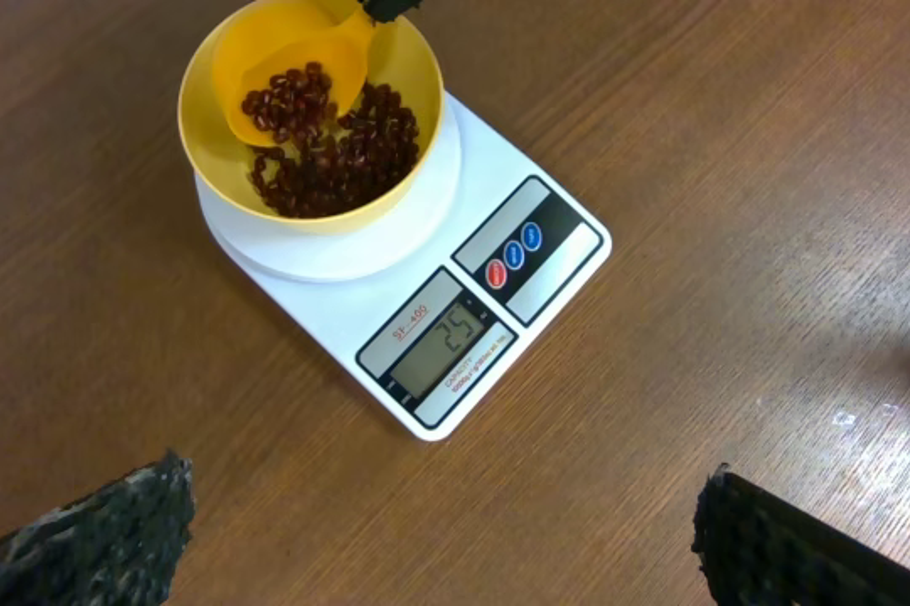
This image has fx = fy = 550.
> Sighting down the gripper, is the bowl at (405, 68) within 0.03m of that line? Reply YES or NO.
NO
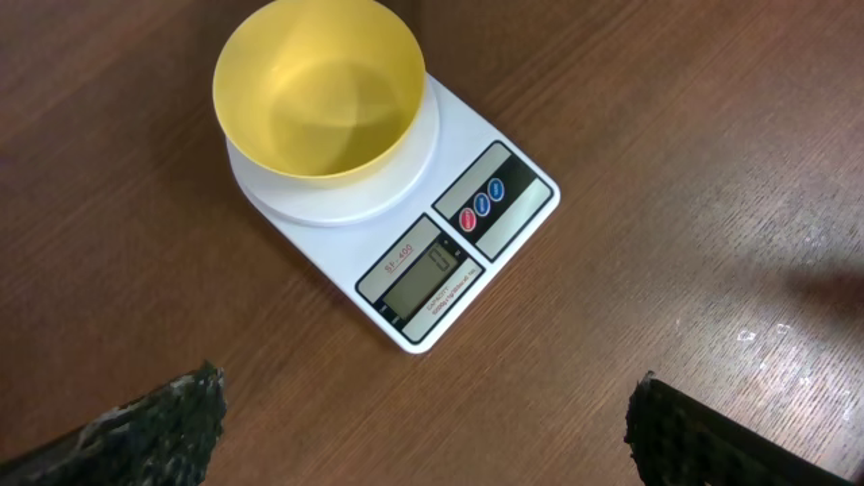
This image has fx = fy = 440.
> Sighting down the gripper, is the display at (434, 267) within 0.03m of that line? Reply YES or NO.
NO
